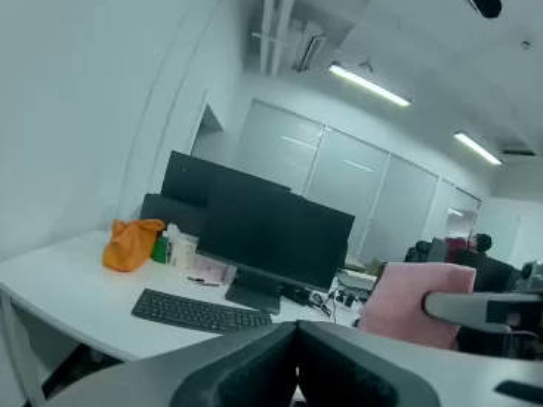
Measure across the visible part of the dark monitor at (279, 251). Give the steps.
Actual size ≈ 52.2 cm
Edge pixels: (203, 230), (336, 268)
Size in pixels = sqrt((336 - 203)^2 + (268 - 230)^2) = 138 px
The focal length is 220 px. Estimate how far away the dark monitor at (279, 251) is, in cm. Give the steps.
Depth = focal length * actual size / size in pixels = 220 * 52.2 / 138 = 83.2 cm
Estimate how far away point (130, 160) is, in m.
1.052
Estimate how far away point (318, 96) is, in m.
3.248
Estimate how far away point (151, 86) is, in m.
0.985
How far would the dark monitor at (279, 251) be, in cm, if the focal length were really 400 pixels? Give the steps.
Depth = focal length * actual size / size in pixels = 400 * 52.2 / 138 = 151.3 cm
